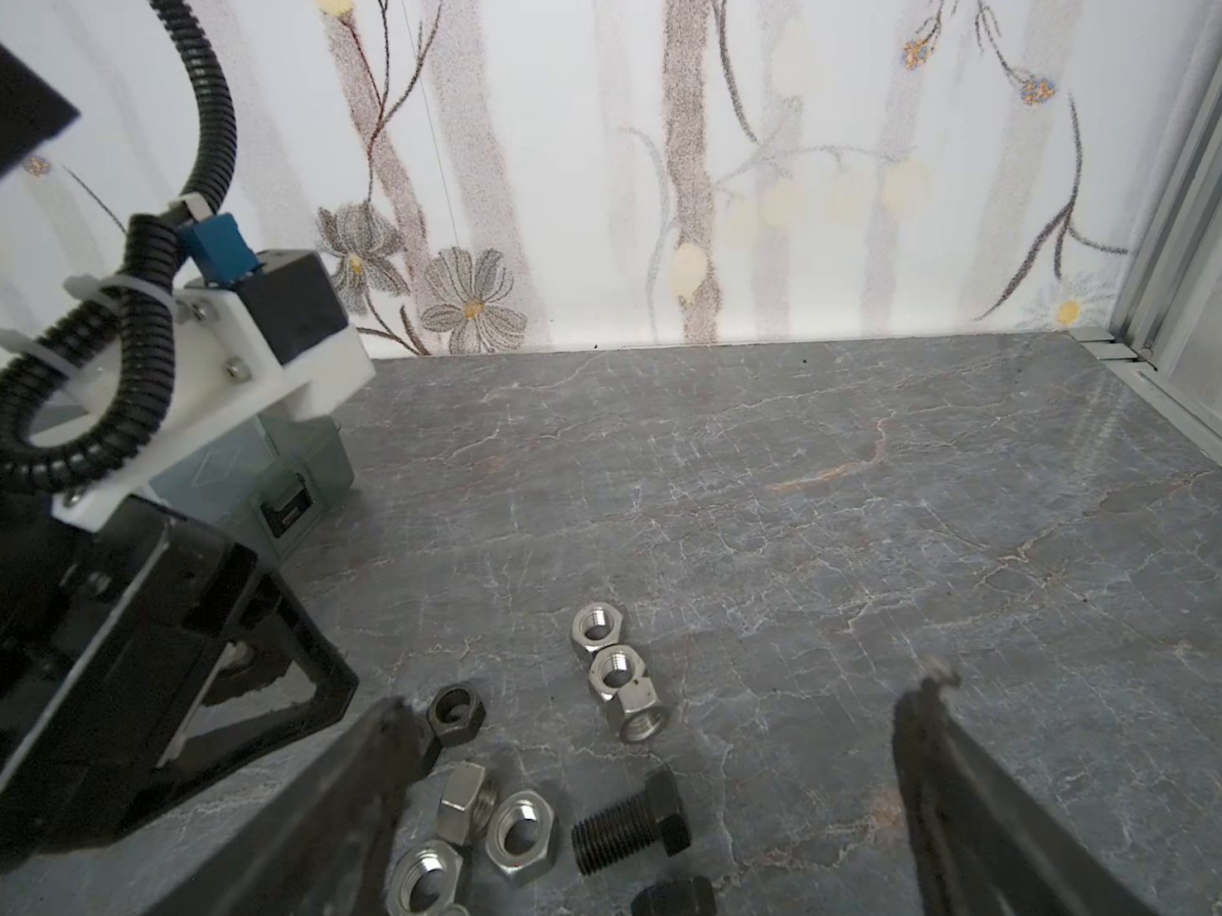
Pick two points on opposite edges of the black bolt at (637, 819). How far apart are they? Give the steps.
Physical size ≈ 4.2 cm
Opposite edges: (572, 839), (681, 806)
Size in the image = sqrt((681 - 572)^2 + (839 - 806)^2) = 114 px
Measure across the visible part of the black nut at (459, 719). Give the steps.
Physical size ≈ 2.6 cm
Opposite edges: (440, 689), (472, 739)
Size in the image = sqrt((472 - 440)^2 + (739 - 689)^2) = 59 px
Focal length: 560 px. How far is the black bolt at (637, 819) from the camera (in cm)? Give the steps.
Distance from the camera = focal length * physical size / size in the image = 560 * 4.2 / 114 = 20.6 cm
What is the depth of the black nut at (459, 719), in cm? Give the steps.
Distance from the camera = focal length * physical size / size in the image = 560 * 2.6 / 59 = 24.7 cm
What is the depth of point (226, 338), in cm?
15.8
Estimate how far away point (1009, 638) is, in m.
0.261
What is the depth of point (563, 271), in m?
0.504
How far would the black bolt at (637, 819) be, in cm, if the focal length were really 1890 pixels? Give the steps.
Distance from the camera = focal length * physical size / size in the image = 1890 * 4.2 / 114 = 69.6 cm
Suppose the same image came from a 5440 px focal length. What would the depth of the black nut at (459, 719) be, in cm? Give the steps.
Distance from the camera = focal length * physical size / size in the image = 5440 * 2.6 / 59 = 239.7 cm
